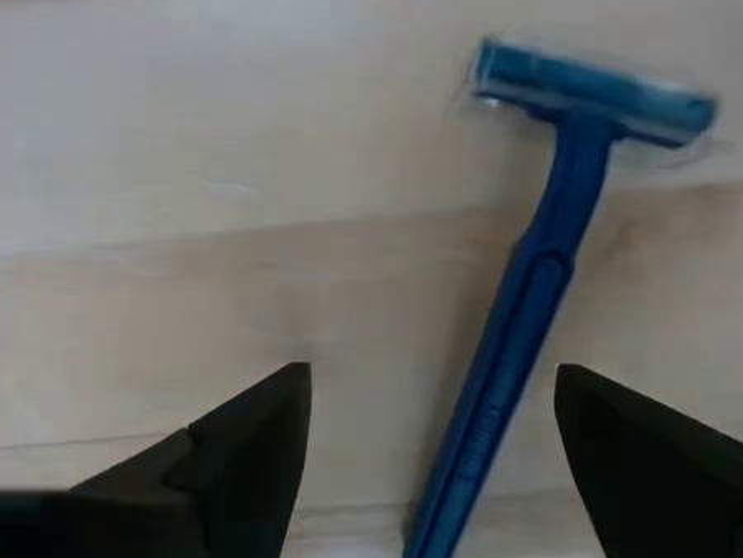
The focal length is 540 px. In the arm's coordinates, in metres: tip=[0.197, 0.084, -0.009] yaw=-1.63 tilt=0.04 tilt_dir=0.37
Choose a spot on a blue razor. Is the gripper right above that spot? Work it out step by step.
Blue razor: pixel (515, 342)
Where the gripper would land: (434, 375)
Gap right in the picture ≈ 0.014 m
Gap up in the picture ≈ 0.012 m
Picture right, in the arm's axes = (cos(yaw), sin(yaw)) = (cos(-1.63), sin(-1.63)) = (-0.059, -0.998)
Picture up, in the arm's axes = (-sin(yaw), cos(yaw)) = (0.998, -0.059)
Move = gap right × picture right + gap up × picture up = 0.014 × (-0.059, -0.998) + 0.012 × (0.998, -0.059) = (0.011, -0.015) m
New position = tip + move = (0.197, 0.084) + (0.011, -0.015) = (0.208, 0.069) m
Length of the move = √(0.011² + (-0.015)²) = 0.019 m
Lined up (within 0.02 m)? 0.019 < 0.02, so yes
